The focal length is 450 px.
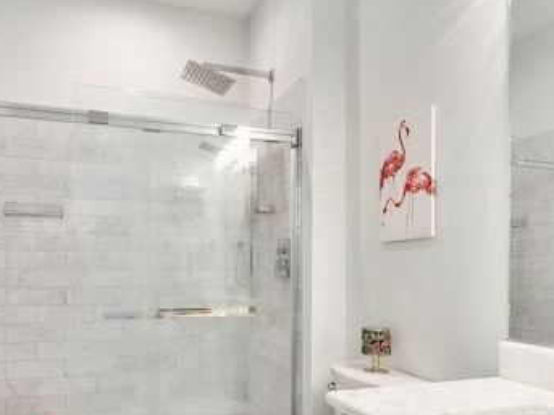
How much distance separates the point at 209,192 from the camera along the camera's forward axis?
2288 mm

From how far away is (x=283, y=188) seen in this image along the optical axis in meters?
2.39

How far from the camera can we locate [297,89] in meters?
2.43

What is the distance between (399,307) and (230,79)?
1.85 metres

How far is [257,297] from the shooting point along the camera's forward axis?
91.7 inches

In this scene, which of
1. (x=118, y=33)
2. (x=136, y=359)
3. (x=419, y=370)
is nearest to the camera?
(x=419, y=370)

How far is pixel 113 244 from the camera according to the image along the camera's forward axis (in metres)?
2.20

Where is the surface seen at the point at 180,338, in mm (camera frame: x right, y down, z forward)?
(-483, 650, 2149)

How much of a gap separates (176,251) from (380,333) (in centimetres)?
102

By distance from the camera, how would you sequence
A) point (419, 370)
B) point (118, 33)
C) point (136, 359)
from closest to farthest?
point (419, 370)
point (136, 359)
point (118, 33)

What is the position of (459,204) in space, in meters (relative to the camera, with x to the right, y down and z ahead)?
(0.62, 0.00, 1.63)

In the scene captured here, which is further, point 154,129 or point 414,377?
point 154,129

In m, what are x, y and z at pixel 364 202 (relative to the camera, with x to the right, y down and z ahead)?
(0.40, -0.01, 2.16)

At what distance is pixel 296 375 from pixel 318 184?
961 millimetres

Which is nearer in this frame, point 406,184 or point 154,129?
point 406,184

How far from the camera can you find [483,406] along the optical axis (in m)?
1.04

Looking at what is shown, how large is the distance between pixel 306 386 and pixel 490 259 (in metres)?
1.09

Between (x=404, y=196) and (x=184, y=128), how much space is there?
1.09 meters

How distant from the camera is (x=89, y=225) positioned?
2242 millimetres

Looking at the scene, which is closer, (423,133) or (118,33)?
(423,133)

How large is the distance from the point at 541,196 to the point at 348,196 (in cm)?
100

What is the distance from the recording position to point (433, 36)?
179 centimetres

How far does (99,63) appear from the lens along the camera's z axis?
9.28 feet
